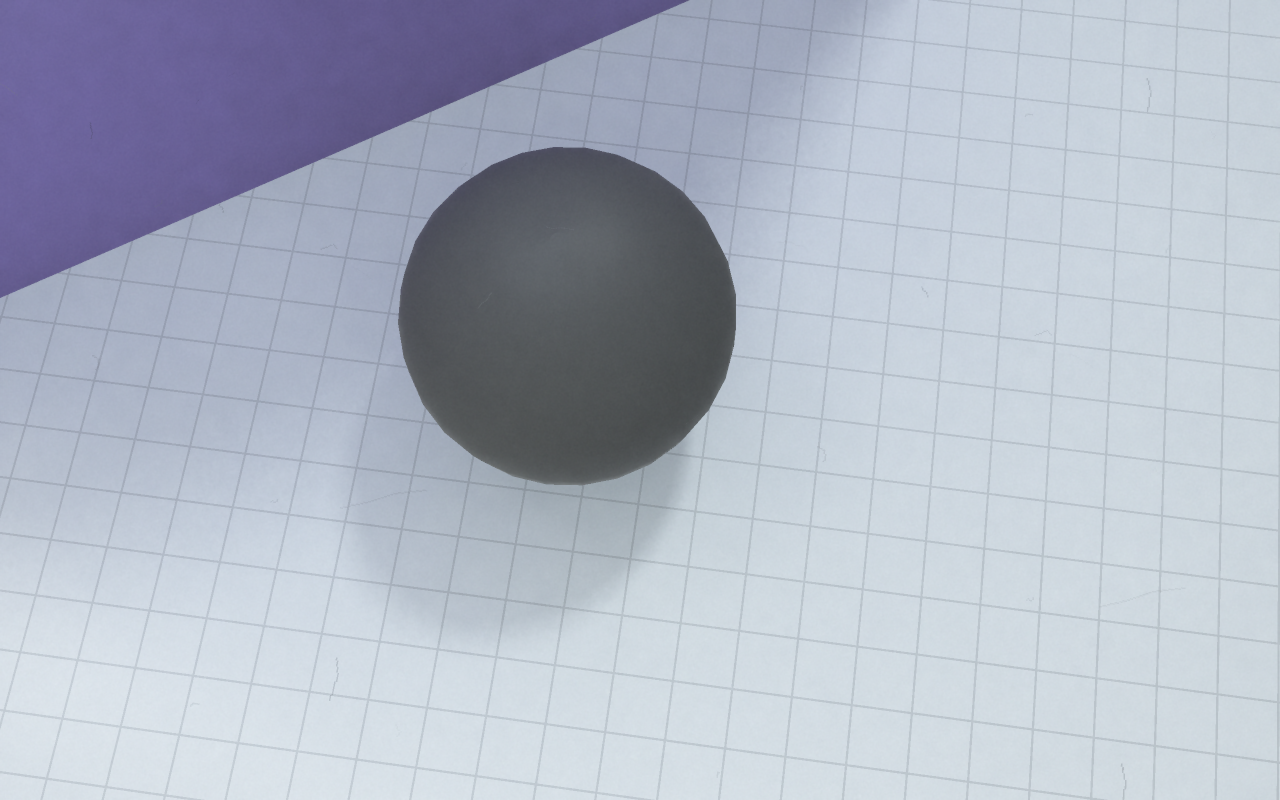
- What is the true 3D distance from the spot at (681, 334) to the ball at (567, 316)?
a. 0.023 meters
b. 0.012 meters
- a
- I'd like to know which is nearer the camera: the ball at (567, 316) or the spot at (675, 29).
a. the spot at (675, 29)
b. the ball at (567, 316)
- b
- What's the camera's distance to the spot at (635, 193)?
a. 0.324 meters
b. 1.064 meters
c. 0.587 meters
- a
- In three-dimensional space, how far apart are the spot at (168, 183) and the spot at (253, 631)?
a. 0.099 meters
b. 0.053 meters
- a
